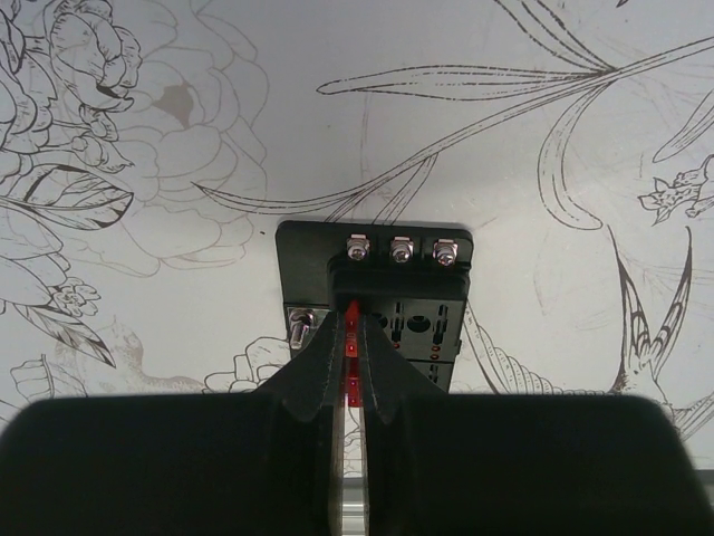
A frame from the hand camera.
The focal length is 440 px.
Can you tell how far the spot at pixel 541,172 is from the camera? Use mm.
139 mm
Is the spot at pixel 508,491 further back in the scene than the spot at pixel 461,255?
no
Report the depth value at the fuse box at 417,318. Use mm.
155 mm
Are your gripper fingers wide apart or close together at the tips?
The fingertips are close together, around the red piece.
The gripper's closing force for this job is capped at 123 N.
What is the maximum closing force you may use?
123 N
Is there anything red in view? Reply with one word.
Yes
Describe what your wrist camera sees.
Two dark gripper fingers reach in from the bottom edge, with a small red piece at their tips. Beyond them, a black device with a row of three metal screws rests on a pale surface. The surface is decorated with line drawings of flowers, leaves and a bird-like figure.
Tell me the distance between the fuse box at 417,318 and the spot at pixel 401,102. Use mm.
72 mm
